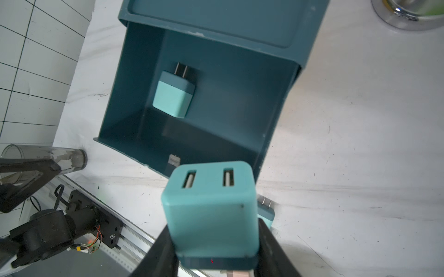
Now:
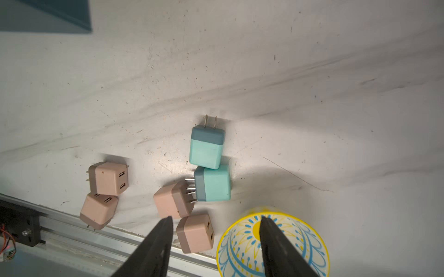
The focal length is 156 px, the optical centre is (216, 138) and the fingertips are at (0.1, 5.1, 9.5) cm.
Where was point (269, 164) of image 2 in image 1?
[301, 242]
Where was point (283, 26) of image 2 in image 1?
[322, 159]
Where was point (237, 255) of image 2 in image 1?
out of view
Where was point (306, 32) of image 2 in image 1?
[336, 166]
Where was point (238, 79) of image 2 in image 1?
[288, 180]
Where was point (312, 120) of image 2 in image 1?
[335, 220]
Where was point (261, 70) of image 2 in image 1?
[304, 179]
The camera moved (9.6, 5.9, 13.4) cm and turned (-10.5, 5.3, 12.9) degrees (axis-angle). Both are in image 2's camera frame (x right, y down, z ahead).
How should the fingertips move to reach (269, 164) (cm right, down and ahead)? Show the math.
Same point in image 1: (301, 242)
Lens distortion: small
Without the rotation = (301, 242) rotated by (10.5, -5.3, -12.9) degrees = (292, 185)
Shift in x = 292 − 269 = 23 px
Pixels from centre = 292 − 216 = 76 px
Depth = (focal length × move right − pixels from centre × move ahead) ÷ shift = (156 × 9.6 − 76 × 13.4) ÷ 23 = (1497.6 − 1018.4) ÷ 23 = 479.2 ÷ 23 = 20.8 cm
Right of the camera ≈ 7.2 cm
Down from the camera ≈ 3.2 cm
Offset = (right, down, depth) − fingertips = (7.2, 3.2, 20.8) − (0.1, 5.1, 9.5) = (7.1, -1.9, 11.3) cm
Between the fingers? no
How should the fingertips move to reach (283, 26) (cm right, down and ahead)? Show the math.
Same point in image 1: (322, 159)
Lens distortion: small, but non-square pixels can throw off triangulation
Depth ≈ 18.3 cm
Right of the camera ≈ 7.9 cm
Down from the camera ≈ -12.3 cm
Offset = (right, down, depth) − fingertips = (7.9, -12.3, 18.3) − (0.1, 5.1, 9.5) = (7.8, -17.4, 8.8) cm
Between the fingers? no
